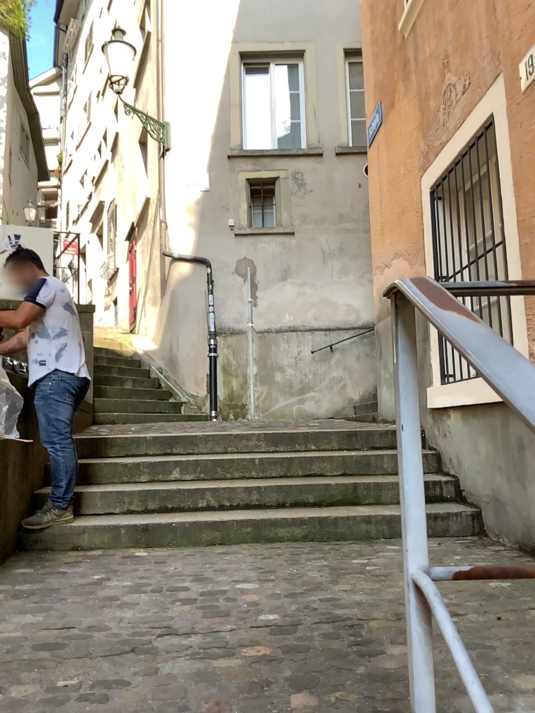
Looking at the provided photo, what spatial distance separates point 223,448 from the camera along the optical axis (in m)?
4.38

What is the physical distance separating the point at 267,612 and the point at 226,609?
0.54ft

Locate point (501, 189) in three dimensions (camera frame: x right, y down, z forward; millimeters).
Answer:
(1207, -856, 3080)

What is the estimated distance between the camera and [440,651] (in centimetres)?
134

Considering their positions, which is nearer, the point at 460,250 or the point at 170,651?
the point at 170,651

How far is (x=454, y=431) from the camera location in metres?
3.82

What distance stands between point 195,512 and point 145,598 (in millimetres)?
1296

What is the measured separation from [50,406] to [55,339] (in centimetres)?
39

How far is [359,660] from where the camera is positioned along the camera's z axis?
1702 millimetres

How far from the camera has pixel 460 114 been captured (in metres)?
3.67

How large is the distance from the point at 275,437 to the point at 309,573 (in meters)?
1.86

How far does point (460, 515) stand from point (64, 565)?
2.25 metres

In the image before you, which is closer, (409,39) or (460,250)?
(460,250)

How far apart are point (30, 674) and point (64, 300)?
7.38 feet

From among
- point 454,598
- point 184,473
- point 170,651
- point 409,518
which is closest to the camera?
point 409,518

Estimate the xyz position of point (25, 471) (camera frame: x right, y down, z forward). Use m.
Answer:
(-1.37, 0.66, 3.35)

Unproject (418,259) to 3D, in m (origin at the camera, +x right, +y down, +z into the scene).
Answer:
(1.18, -0.76, 4.71)

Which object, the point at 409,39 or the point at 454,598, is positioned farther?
the point at 409,39

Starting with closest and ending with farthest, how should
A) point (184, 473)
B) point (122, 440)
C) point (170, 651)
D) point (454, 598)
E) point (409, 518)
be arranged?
point (409, 518) → point (170, 651) → point (454, 598) → point (184, 473) → point (122, 440)

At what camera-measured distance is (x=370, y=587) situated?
243 centimetres

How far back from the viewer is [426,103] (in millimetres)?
4277

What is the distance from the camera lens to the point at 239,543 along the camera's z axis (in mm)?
3305

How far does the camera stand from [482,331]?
0.64 m
